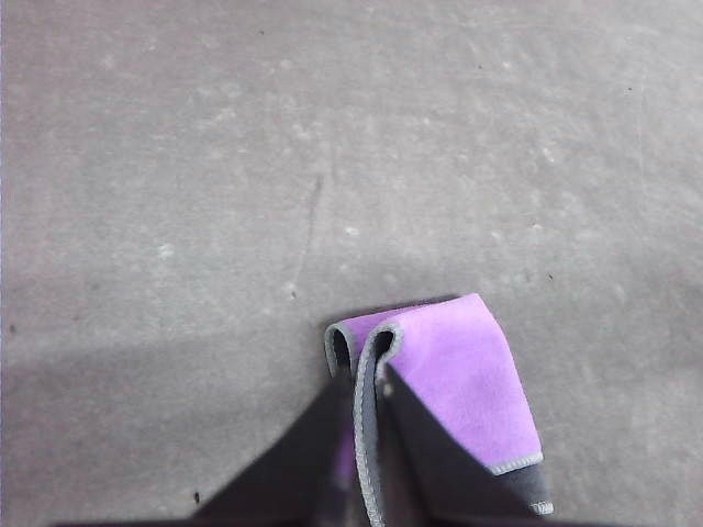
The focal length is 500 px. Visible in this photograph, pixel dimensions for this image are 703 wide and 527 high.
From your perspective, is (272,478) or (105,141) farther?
(105,141)

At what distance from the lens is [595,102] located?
1.894ft

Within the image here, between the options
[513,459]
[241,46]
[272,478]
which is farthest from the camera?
[241,46]

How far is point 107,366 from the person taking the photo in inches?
10.20

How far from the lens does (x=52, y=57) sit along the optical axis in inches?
13.29

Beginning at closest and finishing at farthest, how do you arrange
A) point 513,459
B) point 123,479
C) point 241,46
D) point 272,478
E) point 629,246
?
point 272,478, point 123,479, point 513,459, point 241,46, point 629,246

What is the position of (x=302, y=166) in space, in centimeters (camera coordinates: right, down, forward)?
(-4.7, -7.2, 37.2)

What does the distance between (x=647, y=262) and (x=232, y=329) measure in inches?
15.20

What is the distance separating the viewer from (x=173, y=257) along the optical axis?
0.300m

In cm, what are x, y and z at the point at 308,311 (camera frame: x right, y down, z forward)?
(-3.6, 3.1, 31.5)

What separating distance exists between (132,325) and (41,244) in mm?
68

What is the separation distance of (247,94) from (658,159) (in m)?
0.459

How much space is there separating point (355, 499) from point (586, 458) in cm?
16.8

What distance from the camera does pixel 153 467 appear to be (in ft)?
0.803

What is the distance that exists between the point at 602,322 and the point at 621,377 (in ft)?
0.149

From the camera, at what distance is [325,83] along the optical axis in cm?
42.5

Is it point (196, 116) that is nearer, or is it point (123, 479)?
point (123, 479)

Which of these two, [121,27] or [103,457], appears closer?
[103,457]

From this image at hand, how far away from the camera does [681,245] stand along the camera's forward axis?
1.653 feet

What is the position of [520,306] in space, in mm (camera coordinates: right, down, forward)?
(118, 34, 381)

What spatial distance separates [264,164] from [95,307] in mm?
149

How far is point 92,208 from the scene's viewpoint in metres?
0.297

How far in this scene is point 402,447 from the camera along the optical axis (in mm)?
87
